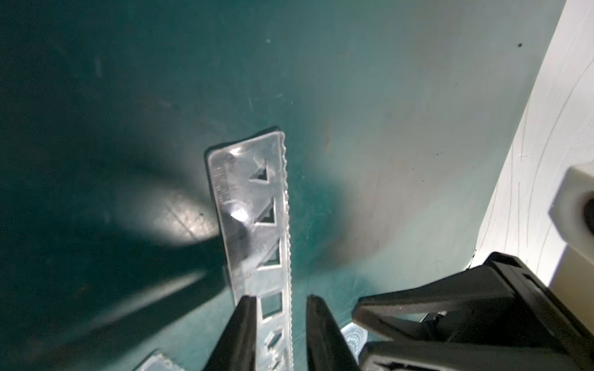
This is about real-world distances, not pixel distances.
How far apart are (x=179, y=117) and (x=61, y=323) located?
6.1 centimetres

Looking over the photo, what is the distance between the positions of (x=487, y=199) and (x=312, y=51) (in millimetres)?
506

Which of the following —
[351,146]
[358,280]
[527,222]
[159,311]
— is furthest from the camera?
[527,222]

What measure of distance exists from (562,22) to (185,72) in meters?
0.601

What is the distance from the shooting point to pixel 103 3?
4.9 centimetres

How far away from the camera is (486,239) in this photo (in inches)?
22.89

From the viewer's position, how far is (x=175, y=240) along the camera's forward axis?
79 millimetres

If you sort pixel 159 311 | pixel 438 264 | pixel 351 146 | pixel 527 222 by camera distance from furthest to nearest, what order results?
1. pixel 527 222
2. pixel 438 264
3. pixel 351 146
4. pixel 159 311

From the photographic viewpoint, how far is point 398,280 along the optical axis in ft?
0.864

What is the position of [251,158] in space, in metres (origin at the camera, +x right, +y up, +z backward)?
(-0.017, 0.010, -0.089)

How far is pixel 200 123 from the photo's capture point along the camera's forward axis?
0.072m

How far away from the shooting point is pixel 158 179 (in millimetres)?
69

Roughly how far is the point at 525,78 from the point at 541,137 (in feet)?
0.582

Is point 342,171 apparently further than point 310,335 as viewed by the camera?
Yes

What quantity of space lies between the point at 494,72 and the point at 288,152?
0.268m

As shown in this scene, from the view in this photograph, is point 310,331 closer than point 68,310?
No

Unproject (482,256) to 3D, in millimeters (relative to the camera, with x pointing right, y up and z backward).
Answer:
(426, -153, -598)

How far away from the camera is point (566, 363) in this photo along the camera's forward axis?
0.109m

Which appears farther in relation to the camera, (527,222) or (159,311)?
(527,222)

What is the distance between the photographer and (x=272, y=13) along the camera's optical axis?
0.248ft

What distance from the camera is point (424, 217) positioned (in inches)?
9.89

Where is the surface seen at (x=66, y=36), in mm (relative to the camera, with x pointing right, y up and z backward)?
(-48, 29, -47)

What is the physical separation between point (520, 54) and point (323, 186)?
0.337m
